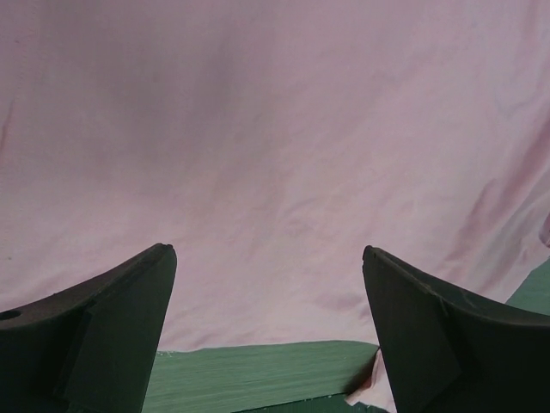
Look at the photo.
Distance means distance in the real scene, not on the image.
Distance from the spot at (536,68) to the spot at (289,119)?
Approx. 0.243 m.

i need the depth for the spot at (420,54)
Approx. 0.234 m.

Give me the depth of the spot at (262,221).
Approx. 0.239 m.

